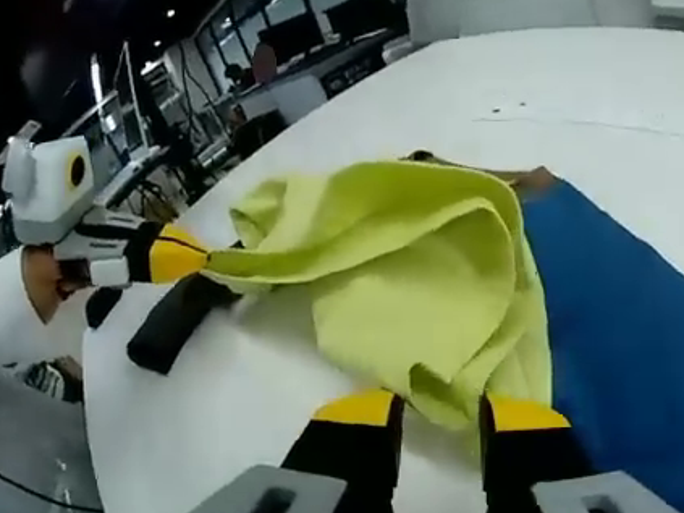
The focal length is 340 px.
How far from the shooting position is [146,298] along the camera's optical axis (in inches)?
16.29

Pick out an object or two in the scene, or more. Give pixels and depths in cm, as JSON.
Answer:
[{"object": "garment", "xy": [400, 262], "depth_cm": 14.6}, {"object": "blue sheet", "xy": [683, 358], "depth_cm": 8.8}]

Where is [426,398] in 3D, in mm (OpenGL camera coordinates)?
(29, -54, -119)

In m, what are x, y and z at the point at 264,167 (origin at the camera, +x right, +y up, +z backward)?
(-0.136, 0.146, -0.556)

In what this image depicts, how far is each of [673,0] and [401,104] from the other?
1.733m

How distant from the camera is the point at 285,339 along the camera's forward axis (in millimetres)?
226

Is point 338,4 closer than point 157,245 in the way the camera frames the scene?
No

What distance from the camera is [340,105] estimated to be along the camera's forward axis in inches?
25.79

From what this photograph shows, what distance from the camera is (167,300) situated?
0.348 meters

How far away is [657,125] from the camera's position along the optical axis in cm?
19.5

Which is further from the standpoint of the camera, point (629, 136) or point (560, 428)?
point (629, 136)

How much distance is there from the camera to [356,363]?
0.443 feet

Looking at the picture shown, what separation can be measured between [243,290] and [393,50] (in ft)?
7.211

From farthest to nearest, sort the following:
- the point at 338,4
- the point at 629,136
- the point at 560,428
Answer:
the point at 338,4
the point at 629,136
the point at 560,428

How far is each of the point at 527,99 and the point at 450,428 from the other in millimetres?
375

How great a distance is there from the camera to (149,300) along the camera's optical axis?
0.404 meters

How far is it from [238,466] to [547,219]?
247 millimetres

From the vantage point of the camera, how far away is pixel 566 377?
0.117 m
